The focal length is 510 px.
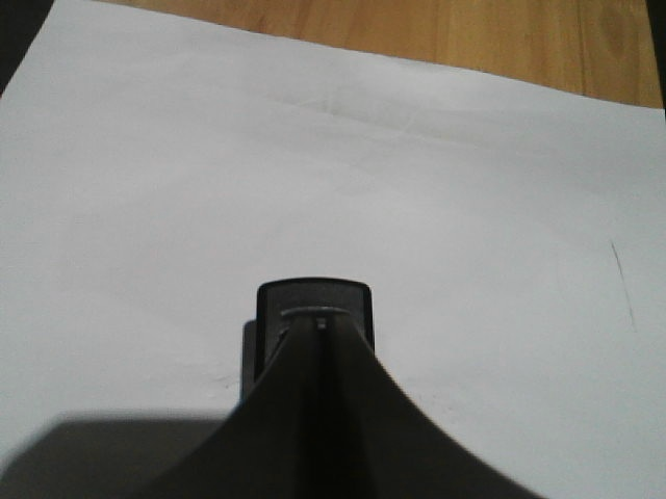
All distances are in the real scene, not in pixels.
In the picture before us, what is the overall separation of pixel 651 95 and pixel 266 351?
0.234 m

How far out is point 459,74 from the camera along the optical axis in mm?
245

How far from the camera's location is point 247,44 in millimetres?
246

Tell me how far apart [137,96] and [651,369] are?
23.4 centimetres

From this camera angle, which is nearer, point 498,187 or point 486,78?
point 498,187

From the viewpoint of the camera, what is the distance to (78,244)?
197 mm

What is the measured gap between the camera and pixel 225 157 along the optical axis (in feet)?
0.711

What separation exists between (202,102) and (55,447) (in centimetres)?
14.5

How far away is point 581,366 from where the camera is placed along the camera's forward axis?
0.189m

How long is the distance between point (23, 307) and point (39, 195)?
45 mm

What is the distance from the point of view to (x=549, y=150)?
22.9 cm

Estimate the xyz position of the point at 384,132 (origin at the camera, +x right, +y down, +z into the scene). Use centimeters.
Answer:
(3.0, -4.2, 22.8)

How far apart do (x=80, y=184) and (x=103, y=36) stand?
77mm

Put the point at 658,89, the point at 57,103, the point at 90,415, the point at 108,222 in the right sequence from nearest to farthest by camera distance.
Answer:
the point at 90,415, the point at 108,222, the point at 57,103, the point at 658,89

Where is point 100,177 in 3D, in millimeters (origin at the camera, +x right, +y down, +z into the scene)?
(-88, -20, 210)

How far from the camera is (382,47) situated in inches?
9.84

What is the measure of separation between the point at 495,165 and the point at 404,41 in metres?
0.079

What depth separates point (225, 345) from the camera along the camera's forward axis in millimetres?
184

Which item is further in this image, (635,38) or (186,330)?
(635,38)

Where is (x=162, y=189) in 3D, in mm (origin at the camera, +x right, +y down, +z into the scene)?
(-63, -15, 209)

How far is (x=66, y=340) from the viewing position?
0.182 m

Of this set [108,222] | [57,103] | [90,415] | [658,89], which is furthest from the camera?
[658,89]

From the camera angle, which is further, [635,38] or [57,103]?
[635,38]
